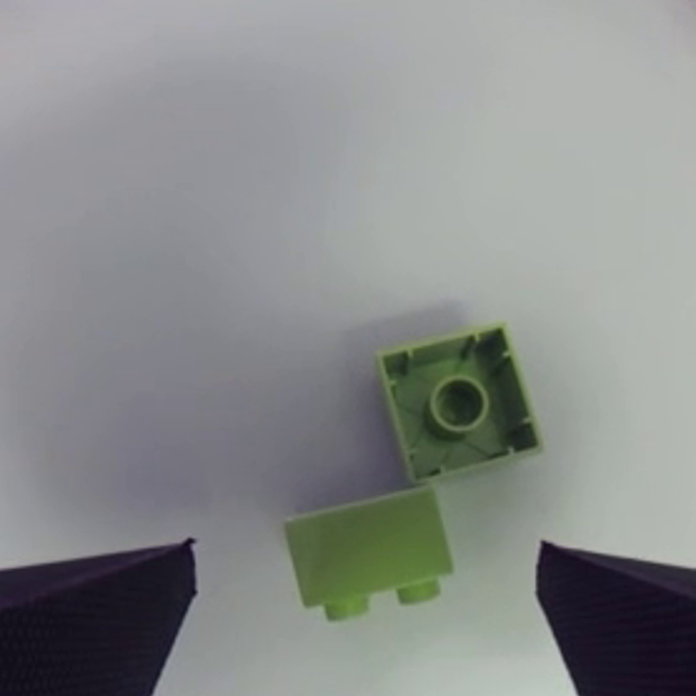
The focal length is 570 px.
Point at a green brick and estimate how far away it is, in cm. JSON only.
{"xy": [449, 376], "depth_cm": 12.8}
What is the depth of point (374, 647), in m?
0.14
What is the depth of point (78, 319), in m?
0.16
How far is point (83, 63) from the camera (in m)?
0.18
